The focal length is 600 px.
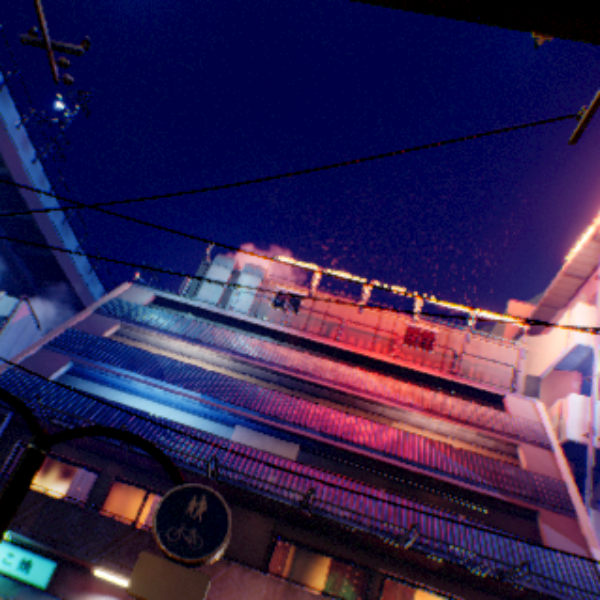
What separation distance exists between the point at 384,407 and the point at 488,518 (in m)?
5.09

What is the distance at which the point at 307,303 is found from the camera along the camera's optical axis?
92.3 feet

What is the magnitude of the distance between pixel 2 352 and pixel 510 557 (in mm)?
17581

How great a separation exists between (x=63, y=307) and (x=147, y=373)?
2982 centimetres

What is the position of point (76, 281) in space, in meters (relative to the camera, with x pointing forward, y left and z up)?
(43.03, 16.70, 1.25)

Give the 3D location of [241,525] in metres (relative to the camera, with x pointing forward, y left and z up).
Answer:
(15.92, 1.64, -6.29)

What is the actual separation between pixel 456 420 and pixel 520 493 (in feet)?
13.0

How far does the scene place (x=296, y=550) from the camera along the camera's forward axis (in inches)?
643

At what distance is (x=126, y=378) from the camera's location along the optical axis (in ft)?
62.5

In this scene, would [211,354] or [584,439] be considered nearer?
[211,354]

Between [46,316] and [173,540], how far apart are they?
45.5 metres

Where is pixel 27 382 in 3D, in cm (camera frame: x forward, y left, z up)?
(1716, 836, -256)

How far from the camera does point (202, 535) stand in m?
3.90

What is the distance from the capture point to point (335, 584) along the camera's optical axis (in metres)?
15.7

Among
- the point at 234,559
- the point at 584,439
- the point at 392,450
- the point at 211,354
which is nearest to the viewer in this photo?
the point at 234,559

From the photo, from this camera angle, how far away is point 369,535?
15.0 metres

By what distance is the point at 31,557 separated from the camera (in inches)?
563

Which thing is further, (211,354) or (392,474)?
(211,354)

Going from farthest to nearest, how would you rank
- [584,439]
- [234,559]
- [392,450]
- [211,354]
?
[584,439] > [211,354] > [392,450] > [234,559]

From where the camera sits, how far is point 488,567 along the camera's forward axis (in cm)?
1501

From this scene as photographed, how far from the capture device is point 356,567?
16019mm

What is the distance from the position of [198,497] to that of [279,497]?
1193 centimetres
